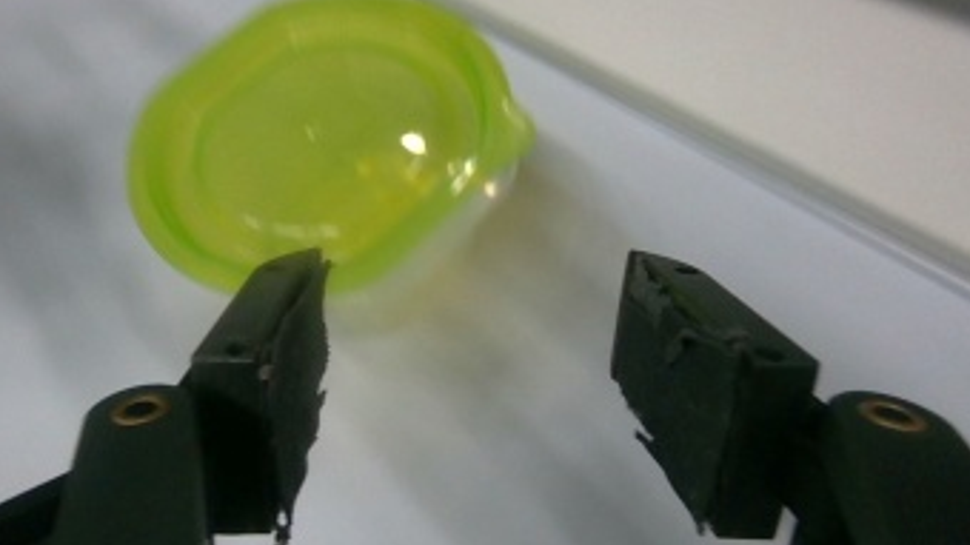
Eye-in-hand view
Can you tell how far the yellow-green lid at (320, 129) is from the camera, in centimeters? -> 17.1 cm from the camera.
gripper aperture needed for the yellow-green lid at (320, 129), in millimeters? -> That'd be about 101 mm.
